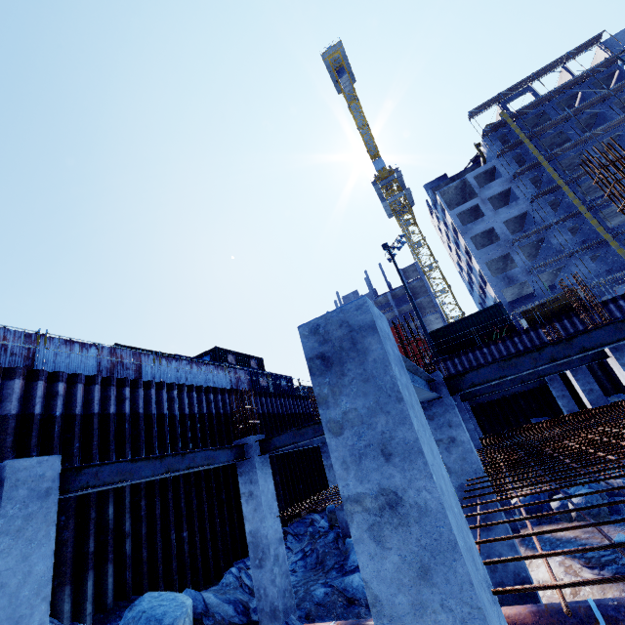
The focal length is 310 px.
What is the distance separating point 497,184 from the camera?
132 feet

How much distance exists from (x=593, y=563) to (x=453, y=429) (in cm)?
434

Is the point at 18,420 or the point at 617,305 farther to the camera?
the point at 617,305

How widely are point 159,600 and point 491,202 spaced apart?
163 feet

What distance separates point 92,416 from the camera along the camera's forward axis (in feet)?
31.1

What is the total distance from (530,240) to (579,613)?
41225 mm

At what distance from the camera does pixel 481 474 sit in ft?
18.9

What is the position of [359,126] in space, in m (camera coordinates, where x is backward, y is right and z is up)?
(-57.44, 8.71, 34.19)

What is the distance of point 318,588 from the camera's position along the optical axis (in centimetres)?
880

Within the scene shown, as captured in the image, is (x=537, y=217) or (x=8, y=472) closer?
(x=8, y=472)

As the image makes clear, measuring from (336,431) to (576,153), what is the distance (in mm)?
50702

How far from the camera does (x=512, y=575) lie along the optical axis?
522 centimetres

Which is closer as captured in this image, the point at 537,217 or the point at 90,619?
the point at 90,619

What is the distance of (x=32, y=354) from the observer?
35.8ft

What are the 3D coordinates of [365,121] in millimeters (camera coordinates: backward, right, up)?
(-56375, 9601, 34442)

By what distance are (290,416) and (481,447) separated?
11635 millimetres

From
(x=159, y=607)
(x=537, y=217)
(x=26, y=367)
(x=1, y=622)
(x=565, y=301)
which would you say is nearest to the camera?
(x=1, y=622)

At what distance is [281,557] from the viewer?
741 centimetres

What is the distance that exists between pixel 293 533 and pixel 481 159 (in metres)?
52.1

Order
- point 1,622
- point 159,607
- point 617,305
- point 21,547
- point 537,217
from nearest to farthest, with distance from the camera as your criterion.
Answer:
point 1,622 < point 21,547 < point 159,607 < point 617,305 < point 537,217

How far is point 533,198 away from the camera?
3697 cm

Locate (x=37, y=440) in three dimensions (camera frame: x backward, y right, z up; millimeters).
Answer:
(-8102, -7127, -3329)

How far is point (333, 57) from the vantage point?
4650 cm
